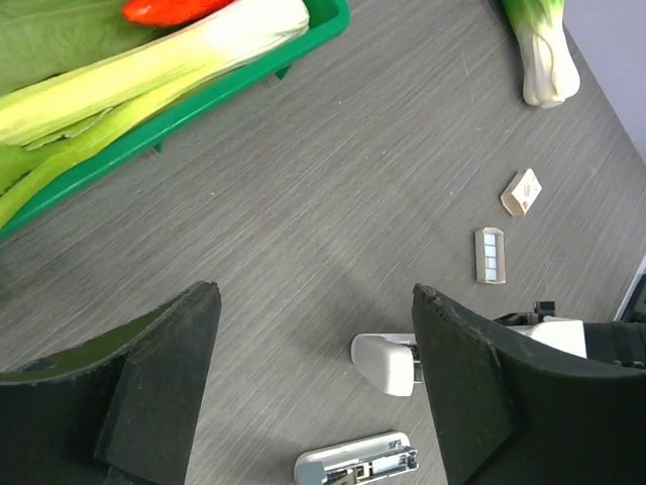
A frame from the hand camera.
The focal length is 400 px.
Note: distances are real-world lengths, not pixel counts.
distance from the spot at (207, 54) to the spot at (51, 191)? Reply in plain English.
Best guess: 12.6 centimetres.
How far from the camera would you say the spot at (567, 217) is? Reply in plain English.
50.9 centimetres or so.
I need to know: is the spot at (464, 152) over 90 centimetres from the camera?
No.
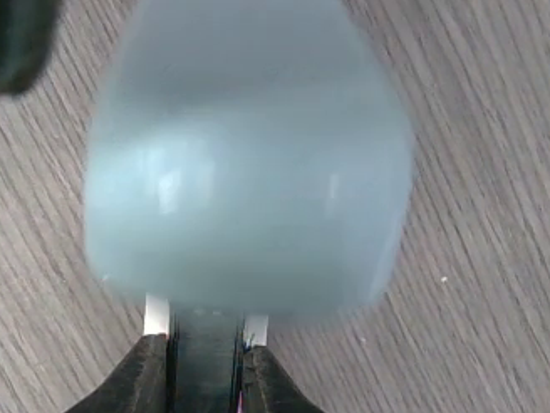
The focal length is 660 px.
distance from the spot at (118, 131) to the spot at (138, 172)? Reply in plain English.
Best guess: 1.3 centimetres.
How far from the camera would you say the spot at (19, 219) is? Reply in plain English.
15.5 centimetres or so.
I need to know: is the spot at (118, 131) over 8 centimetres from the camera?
Yes.
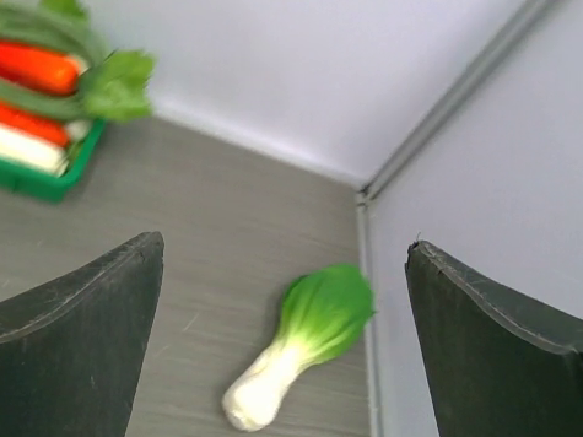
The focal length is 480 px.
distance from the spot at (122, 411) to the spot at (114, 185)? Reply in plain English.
Best guess: 54.4 centimetres.
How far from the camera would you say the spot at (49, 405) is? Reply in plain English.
8.4 centimetres or so.
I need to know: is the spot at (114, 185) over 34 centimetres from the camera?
Yes.
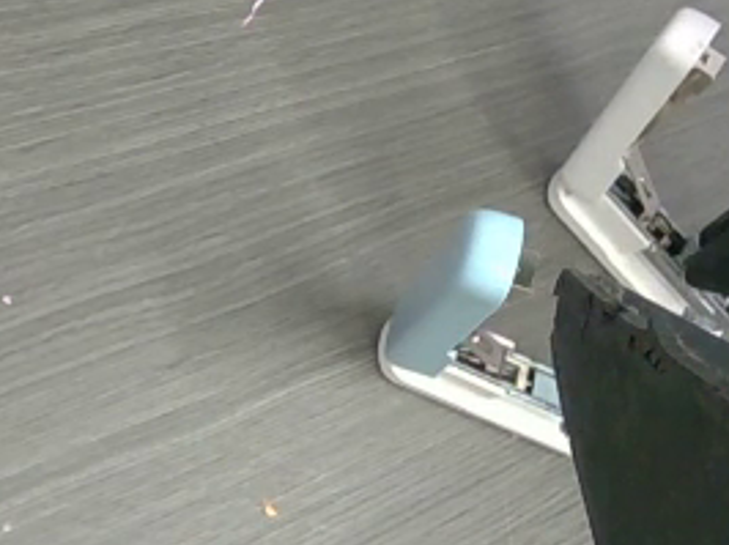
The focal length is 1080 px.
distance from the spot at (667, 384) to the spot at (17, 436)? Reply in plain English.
Best guess: 27.6 centimetres.
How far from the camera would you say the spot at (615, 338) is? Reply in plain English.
13.0 centimetres or so.
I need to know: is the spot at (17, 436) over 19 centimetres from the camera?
Yes.
